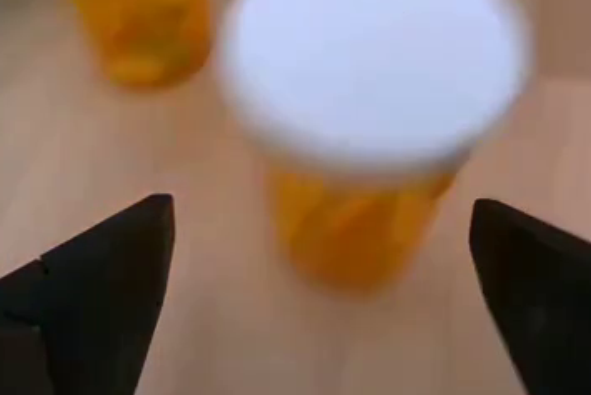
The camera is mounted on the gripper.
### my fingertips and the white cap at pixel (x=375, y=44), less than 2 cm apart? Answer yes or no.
no

